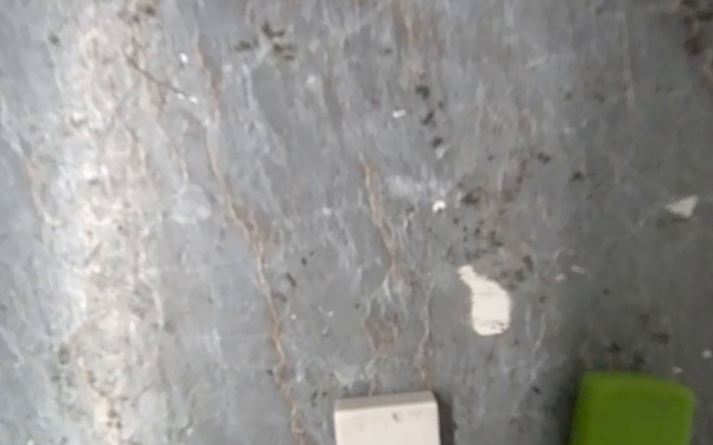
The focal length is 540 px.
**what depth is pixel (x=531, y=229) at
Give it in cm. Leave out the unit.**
9.5

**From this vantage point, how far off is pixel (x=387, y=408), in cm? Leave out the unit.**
9.0

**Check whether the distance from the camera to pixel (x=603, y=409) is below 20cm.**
yes

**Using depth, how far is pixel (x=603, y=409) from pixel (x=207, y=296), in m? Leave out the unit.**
0.071

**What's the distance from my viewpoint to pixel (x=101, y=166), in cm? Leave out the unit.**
9.7

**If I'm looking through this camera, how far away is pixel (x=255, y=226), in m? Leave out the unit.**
0.096

